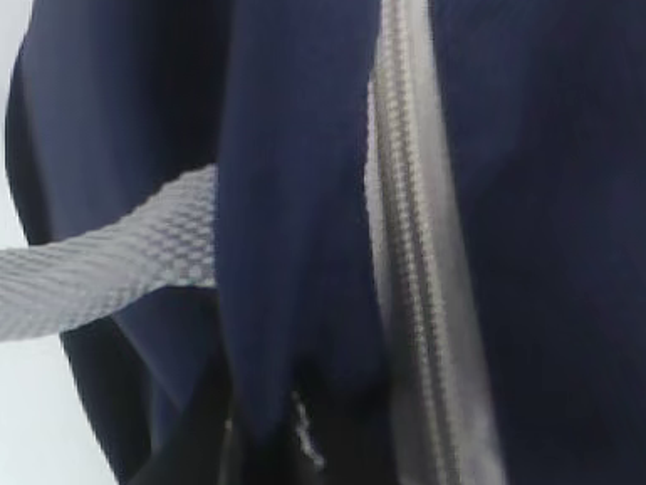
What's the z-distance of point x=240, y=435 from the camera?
0.096m.

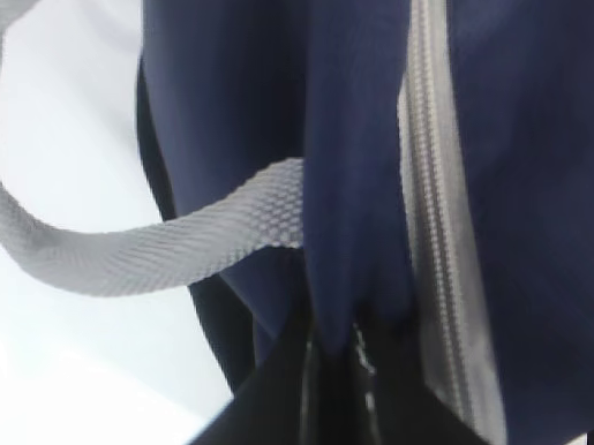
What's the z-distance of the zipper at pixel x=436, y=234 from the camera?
0.110m.

